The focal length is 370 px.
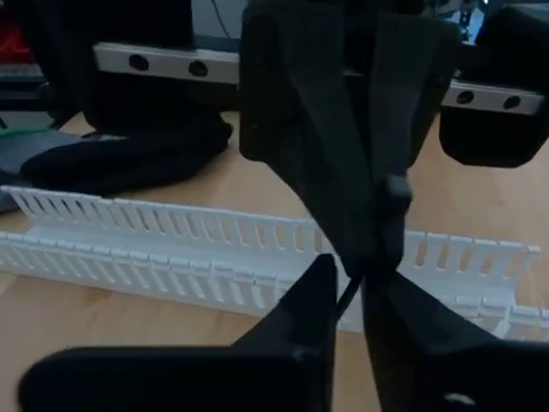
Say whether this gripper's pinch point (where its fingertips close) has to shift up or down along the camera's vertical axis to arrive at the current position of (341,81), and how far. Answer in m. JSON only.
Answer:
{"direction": "up", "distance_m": 0.055}

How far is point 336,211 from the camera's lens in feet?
0.322

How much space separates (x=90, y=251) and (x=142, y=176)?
0.386 ft

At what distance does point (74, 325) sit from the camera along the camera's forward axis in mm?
262

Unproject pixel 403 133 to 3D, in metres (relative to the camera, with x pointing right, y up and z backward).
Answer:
(0.036, 0.020, -0.103)

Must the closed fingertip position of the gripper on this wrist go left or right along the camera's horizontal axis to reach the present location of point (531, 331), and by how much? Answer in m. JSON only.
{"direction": "right", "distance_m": 0.115}

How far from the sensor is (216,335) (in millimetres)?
243

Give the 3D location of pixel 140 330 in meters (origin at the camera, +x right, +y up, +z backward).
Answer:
(-0.088, -0.081, -0.254)

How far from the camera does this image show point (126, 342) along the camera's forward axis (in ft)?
0.813

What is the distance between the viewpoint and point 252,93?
131 mm

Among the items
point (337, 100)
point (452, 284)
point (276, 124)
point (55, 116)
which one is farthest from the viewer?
point (55, 116)

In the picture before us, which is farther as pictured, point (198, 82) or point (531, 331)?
point (531, 331)

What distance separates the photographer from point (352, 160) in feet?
0.326

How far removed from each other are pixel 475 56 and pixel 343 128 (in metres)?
0.079

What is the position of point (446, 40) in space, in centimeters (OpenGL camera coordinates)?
(5.7, 5.5, -12.0)

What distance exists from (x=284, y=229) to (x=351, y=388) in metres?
0.104

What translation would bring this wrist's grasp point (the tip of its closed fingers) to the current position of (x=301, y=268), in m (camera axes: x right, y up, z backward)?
(0.000, -0.026, -0.161)

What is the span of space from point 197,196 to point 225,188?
0.089ft

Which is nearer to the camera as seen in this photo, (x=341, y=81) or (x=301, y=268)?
(x=341, y=81)

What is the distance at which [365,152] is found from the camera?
0.100 meters

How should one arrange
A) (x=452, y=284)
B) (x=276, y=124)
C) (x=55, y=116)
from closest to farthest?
(x=276, y=124)
(x=452, y=284)
(x=55, y=116)

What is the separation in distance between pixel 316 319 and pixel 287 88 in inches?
3.11

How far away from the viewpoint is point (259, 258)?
276 mm

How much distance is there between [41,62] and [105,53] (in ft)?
1.287

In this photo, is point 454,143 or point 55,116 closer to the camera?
point 454,143

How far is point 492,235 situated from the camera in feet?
0.902

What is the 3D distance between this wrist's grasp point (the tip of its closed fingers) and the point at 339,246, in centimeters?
1.4
